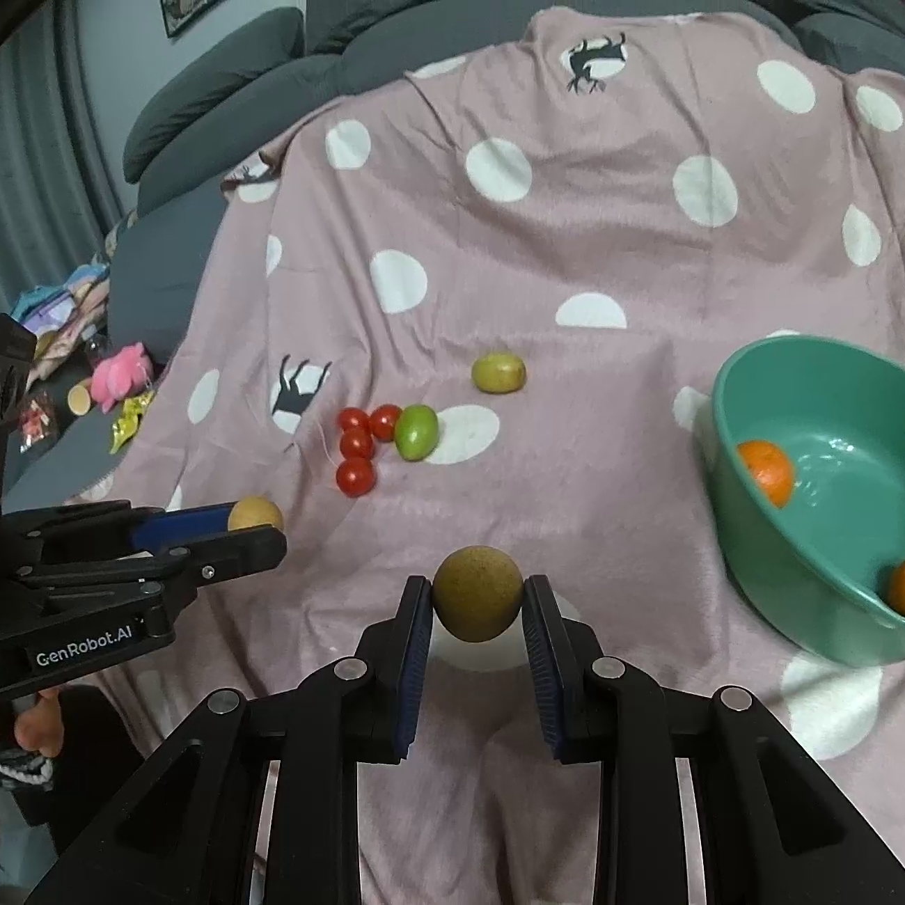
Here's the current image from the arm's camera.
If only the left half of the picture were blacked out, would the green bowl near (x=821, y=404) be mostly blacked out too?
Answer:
no
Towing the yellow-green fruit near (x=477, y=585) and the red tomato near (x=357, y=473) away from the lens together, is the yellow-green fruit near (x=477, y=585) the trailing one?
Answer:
yes
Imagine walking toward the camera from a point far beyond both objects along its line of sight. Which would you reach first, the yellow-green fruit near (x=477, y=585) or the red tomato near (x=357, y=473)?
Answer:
the red tomato
